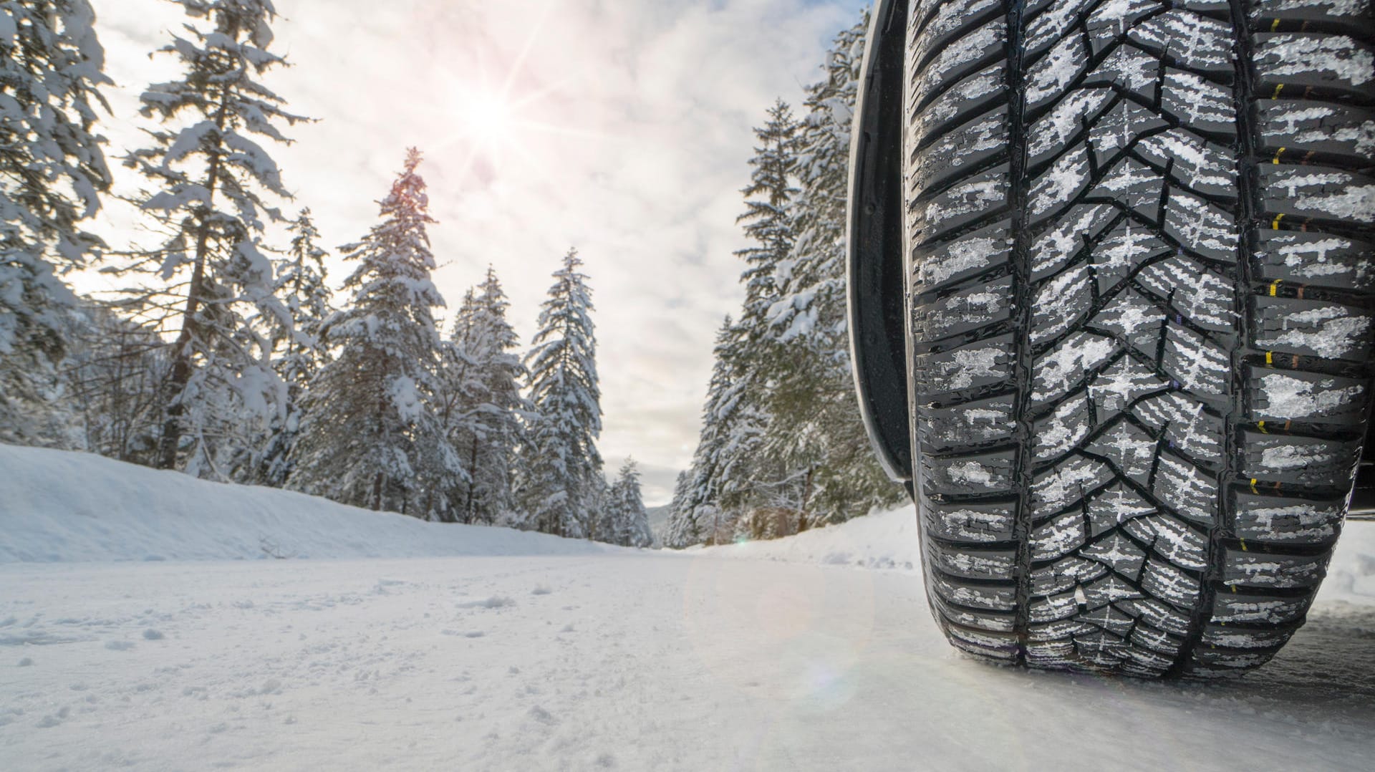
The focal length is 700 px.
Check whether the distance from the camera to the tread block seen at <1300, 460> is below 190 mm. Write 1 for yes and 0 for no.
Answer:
0
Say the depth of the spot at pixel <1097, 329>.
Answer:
Roughly 295 mm.
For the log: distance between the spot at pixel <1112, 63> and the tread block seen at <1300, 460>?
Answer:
Roughly 181 mm.
